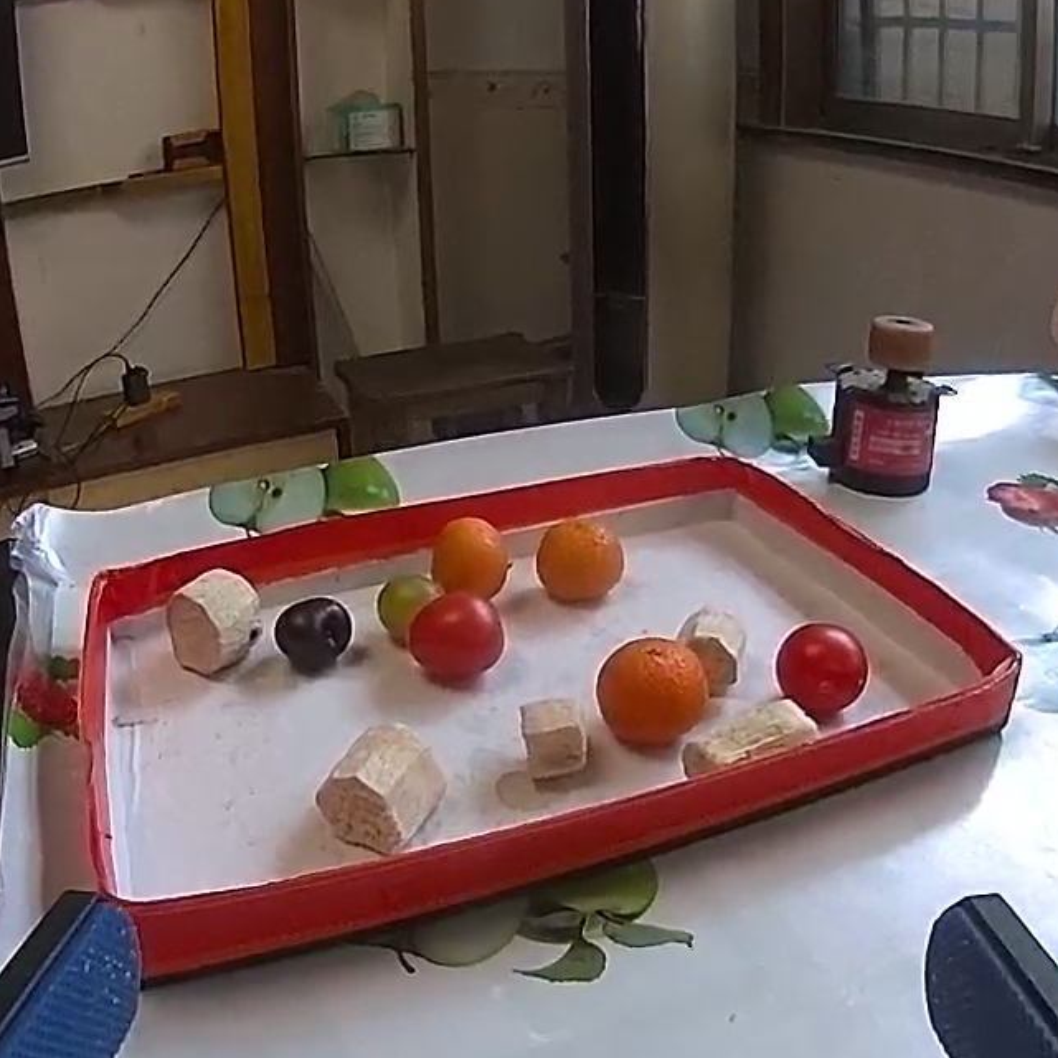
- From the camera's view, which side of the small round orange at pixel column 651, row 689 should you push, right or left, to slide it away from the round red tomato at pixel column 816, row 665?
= right
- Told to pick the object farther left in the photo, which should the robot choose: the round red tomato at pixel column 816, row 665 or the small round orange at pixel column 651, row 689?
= the small round orange
